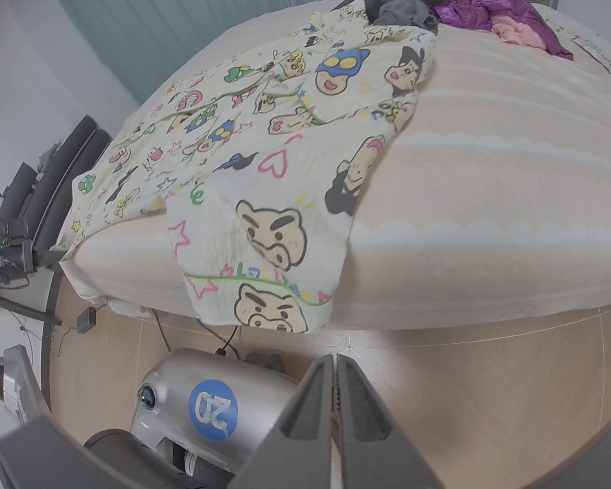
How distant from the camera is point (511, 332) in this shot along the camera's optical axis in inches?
13.54

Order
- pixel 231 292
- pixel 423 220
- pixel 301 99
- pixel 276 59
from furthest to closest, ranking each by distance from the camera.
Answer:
pixel 276 59
pixel 301 99
pixel 231 292
pixel 423 220

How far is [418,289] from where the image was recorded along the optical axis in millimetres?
132

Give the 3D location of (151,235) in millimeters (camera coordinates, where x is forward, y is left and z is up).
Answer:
(185, 153, 9)

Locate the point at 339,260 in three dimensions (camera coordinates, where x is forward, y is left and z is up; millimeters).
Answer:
(119, -20, -9)

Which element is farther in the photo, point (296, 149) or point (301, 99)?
point (301, 99)

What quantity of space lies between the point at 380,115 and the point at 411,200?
0.071 metres

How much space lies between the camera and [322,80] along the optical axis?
0.166 m

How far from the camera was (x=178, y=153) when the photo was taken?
220 millimetres

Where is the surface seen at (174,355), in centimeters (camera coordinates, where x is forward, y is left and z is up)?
(33.1, 24.9, -20.2)

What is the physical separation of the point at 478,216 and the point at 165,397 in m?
0.480

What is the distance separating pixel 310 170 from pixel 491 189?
12.2 centimetres

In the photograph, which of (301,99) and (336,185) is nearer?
(336,185)

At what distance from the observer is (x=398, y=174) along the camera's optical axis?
12.7cm

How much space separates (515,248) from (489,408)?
50.9 cm

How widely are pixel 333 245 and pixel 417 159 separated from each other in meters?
0.085

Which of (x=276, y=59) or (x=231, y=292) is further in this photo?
(x=276, y=59)

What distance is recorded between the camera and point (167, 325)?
25.62 inches

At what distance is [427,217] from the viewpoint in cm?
11.4

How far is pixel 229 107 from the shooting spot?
23.8cm

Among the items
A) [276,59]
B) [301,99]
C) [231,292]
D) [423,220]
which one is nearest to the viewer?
[423,220]

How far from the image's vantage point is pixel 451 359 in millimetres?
376

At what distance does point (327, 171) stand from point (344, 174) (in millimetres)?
11
